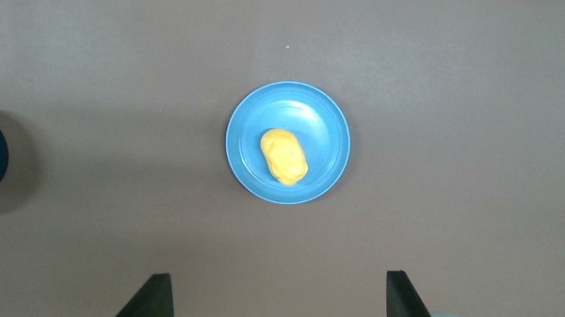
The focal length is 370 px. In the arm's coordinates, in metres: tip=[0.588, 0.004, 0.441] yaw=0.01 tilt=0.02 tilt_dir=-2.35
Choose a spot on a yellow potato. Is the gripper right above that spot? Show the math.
Yellow potato: pixel (281, 148)
Where the gripper would land: (297, 151)
Gap right in the picture ≈ -0.025 m
Gap up in the picture ≈ 0.006 m
Picture right, in the arm's axes = (cos(yaw), sin(yaw)) = (cos(0.01), sin(0.01)) = (1.000, 0.010)
Picture up, in the arm's axes = (-sin(yaw), cos(yaw)) = (-0.010, 1.000)
Move = gap right · picture right + gap up · picture up = -0.025 · (1.000, 0.010) + 0.006 · (-0.010, 1.000) = (-0.025, 0.006) m
New position = tip + move = (0.588, 0.004) + (-0.025, 0.006) = (0.563, 0.010) m
Length of the move = √((-0.025)² + 0.006²) = 0.026 m
Lined up (within 0.02 m)? 0.026 ≥ 0.02, so no
